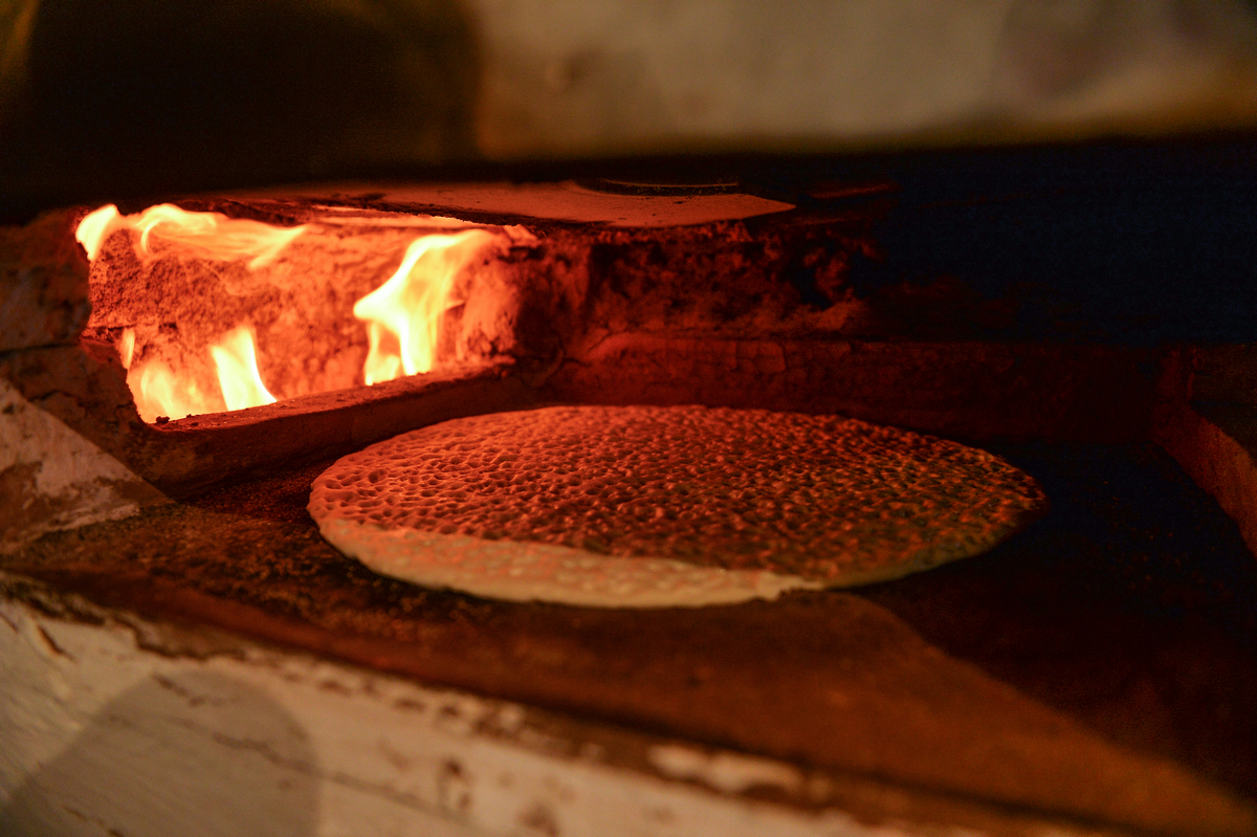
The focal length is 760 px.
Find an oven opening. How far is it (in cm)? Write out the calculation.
Position in the image: (294, 301)
Edge pixels: (94, 308), (516, 293)
Span in pixels = sqrt((516 - 94)**2 + (308 - 293)**2) = 422 px
Real span ~ 29.4 cm
Distance from the camera = focal length * real span / span in pixels = 760 * 29.4 / 422 = 52.9 cm
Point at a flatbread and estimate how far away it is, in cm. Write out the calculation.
Position in the image: (666, 503)
Edge pixels: (309, 508), (1043, 503)
Span in pixels = sqrt((1043 - 309)**2 + (508 - 503)**2) = 734 px
Real span ~ 28.9 cm
Distance from the camera = focal length * real span / span in pixels = 760 * 28.9 / 734 = 29.9 cm
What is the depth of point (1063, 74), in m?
0.185
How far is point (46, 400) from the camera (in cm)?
27.9
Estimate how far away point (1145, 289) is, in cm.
37.1
